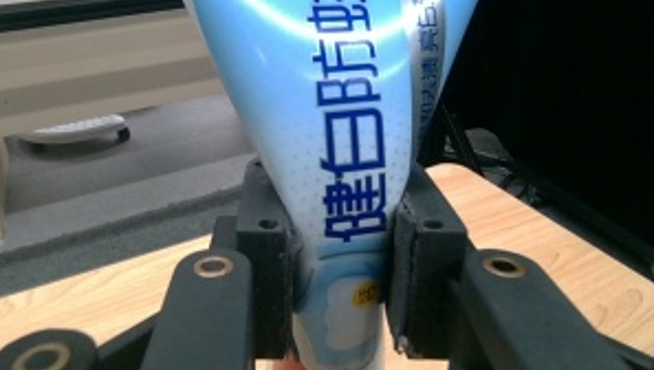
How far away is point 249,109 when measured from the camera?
8.2 centimetres

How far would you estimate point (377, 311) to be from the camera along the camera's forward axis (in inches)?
3.72

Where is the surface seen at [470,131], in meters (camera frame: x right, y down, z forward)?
(0.551, -0.212, 1.914)

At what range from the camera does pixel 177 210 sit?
1.540 metres

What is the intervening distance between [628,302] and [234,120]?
6.170 ft

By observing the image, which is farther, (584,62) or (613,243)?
(613,243)

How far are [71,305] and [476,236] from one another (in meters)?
0.379

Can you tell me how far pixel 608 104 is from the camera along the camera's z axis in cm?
134.6

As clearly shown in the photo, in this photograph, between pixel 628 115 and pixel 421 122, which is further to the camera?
pixel 628 115

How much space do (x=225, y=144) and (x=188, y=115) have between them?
35.8cm

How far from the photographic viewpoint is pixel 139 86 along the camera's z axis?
1.412m

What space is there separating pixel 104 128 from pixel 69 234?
1.922 ft

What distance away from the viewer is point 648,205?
1.325 m

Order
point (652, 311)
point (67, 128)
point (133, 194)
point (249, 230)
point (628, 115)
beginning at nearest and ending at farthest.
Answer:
point (249, 230), point (652, 311), point (628, 115), point (133, 194), point (67, 128)

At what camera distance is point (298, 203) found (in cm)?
8.4

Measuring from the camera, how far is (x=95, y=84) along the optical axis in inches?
52.75

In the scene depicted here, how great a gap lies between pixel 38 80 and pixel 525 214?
4.233 feet

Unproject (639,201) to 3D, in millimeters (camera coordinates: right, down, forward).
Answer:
(821, 42, 1342)

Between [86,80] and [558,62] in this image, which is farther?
[558,62]

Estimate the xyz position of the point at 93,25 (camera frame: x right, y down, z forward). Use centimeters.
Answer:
(-65.4, -44.7, 126.2)

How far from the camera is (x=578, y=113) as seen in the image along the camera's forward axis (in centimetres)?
144.1

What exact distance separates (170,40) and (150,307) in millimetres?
1183

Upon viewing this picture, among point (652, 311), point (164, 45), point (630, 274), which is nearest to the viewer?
point (652, 311)
